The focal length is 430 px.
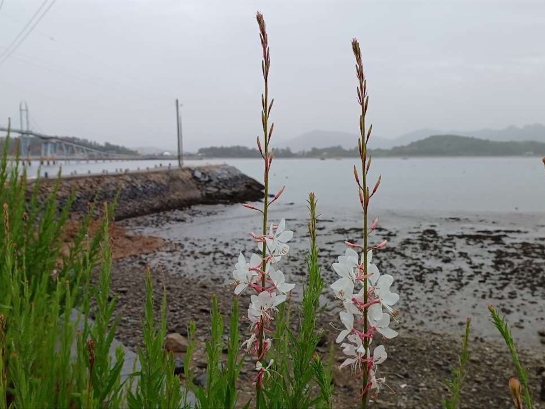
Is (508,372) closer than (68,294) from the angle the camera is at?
No

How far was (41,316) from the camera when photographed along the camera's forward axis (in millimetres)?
2479

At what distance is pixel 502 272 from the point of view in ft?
34.5

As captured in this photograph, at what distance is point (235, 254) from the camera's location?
12.3 metres

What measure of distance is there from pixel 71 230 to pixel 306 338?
13.6 meters

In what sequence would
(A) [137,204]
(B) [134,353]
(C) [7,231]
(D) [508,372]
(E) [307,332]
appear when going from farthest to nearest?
(A) [137,204], (D) [508,372], (B) [134,353], (C) [7,231], (E) [307,332]

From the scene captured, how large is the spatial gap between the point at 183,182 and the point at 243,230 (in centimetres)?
1138

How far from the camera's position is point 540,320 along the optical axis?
24.1ft

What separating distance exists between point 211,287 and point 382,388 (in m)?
4.97

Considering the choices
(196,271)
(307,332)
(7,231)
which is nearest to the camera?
(307,332)

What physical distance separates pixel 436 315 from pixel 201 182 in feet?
77.5

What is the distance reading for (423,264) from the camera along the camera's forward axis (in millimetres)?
11510

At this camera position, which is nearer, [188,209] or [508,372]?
[508,372]

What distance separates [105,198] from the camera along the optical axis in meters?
20.4

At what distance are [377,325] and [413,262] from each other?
1171cm

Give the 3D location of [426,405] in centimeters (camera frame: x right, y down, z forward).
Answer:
(154, 202, 427)

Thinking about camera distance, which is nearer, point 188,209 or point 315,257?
point 315,257

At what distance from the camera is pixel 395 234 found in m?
16.5

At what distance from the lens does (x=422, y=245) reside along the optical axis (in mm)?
14210

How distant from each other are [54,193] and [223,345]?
9.90 ft

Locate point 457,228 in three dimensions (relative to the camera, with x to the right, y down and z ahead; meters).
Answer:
(7.78, 1.02, 17.82)

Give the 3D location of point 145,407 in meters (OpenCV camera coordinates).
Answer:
(-0.40, 0.63, 1.38)

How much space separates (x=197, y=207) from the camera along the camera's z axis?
83.2ft
